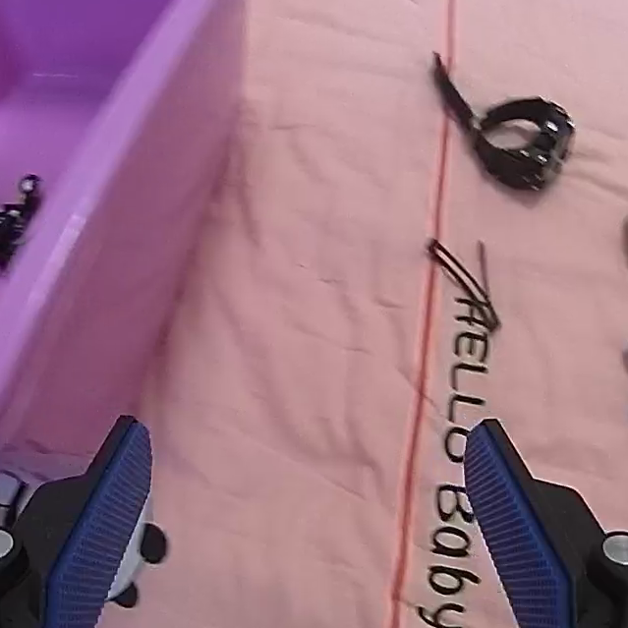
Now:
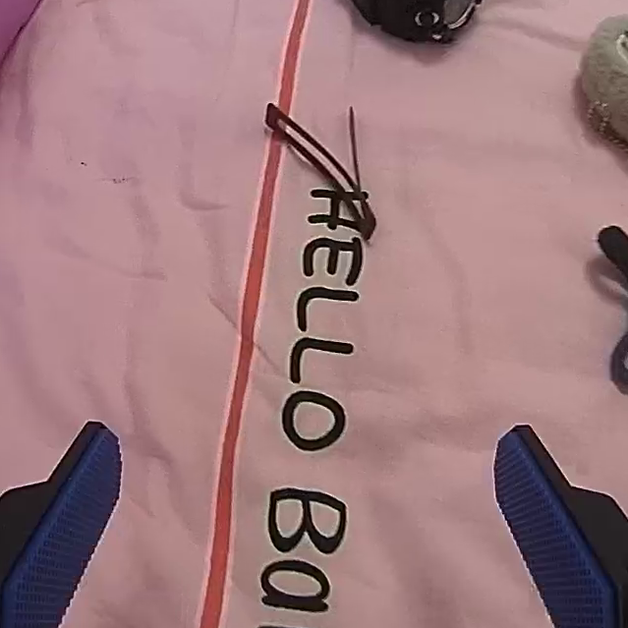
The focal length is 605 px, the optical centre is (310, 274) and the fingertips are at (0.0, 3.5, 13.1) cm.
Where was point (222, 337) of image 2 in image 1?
[406, 392]
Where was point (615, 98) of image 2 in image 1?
out of view
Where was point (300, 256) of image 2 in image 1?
[451, 342]
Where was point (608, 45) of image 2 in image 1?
out of view
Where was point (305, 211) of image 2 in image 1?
[453, 312]
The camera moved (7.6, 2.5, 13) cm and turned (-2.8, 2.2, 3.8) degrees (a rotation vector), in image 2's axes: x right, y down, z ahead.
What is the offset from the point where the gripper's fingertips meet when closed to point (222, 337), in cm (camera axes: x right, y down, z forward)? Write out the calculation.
Same point in image 1: (406, 392)
Lens distortion: small
Without the rotation = (406, 392) rotated by (2.8, -2.2, -3.8) degrees = (388, 355)
Shift in x = 388 - 222 = 166 px
Pixels from centre = 388 - 310 = 78 px
Depth = (focal length * move right - pixels from centre * move ahead) / shift = (605 * 7.6 - 78 * 13) / 166 = (4598 - 1014) / 166 = 3584 / 166 = 21.6 cm
Right of the camera = (x - centre x) * depth / focal length = (222 - 310) * 21.6 / 605 = -3.1 cm
Down from the camera = (y - centre y) * depth / focal length = (337 - 274) * 21.6 / 605 = 2.2 cm
From the fingertips = (right, down, depth) - fingertips = (-3.1, 2.2, 21.6) - (0.0, 3.5, 13.1) = (-3.1, -1.3, 8.5) cm
Between the fingers? no
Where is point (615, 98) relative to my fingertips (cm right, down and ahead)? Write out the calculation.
Same point in image 1: out of view, so can't triangulate
Depth by eye ≈ 22.9 cm
Right of the camera ≈ 13.2 cm
Down from the camera ≈ -7.6 cm
From the fingertips = (right, down, depth) - fingertips = (13.2, -7.6, 22.9) - (0.0, 3.5, 13.1) = (13.2, -11.1, 9.8) cm
Between the fingers? no
